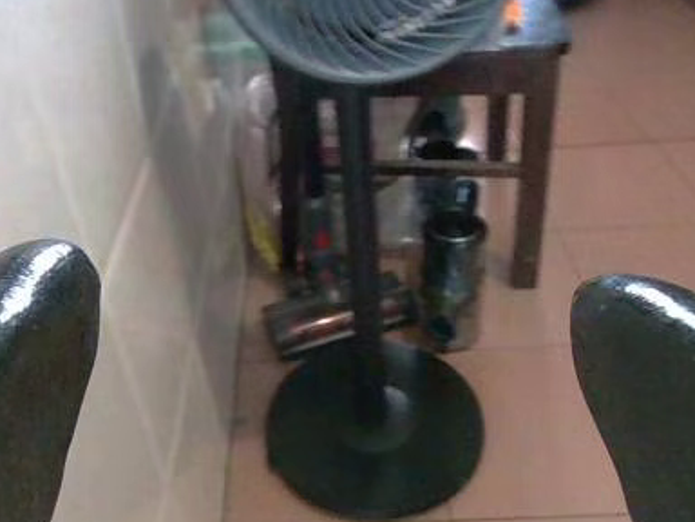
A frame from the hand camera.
Q1. Which sits closer to the camera, the spot at pixel (156, 290) or the spot at pixel (391, 316), in this frame?
A1. the spot at pixel (156, 290)

Q2. Checking: how far is the spot at pixel (160, 430) from my camera right now?
A2. 62.9 cm

Q3. How much more remote from the camera is the spot at pixel (411, 191) than the spot at pixel (140, 441)?
A3. 60.0 cm

Q4. How far does the spot at pixel (353, 401) lie from the point of view of this shot?
A4. 95.1 cm

Q5. How far is the spot at pixel (140, 441) to the spot at pixel (353, 401)?
A5. 41.6 cm

